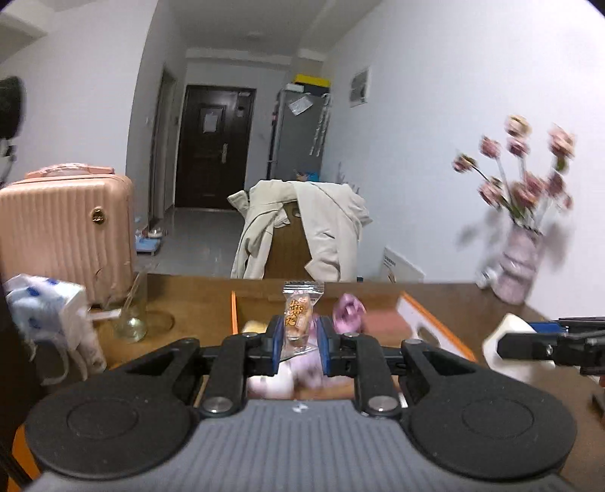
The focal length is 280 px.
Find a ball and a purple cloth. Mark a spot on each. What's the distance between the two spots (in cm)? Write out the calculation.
Ball: at (495, 348), depth ≈ 15.3 cm
Purple cloth: at (350, 312), depth ≈ 44.9 cm
Difference in the image plane ≈ 6.3 cm
Depth difference = 44.9 - 15.3 = 29.6 cm
Total distance = √(difference in the image plane² + depth difference²) = √(6.3² + 29.6²) = 30.3 cm
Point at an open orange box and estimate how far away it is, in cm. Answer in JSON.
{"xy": [435, 322], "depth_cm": 43.4}
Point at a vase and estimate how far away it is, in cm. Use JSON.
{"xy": [520, 261], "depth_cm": 66.5}
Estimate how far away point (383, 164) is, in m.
1.745
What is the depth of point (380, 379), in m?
0.068
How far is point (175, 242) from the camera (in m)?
2.923
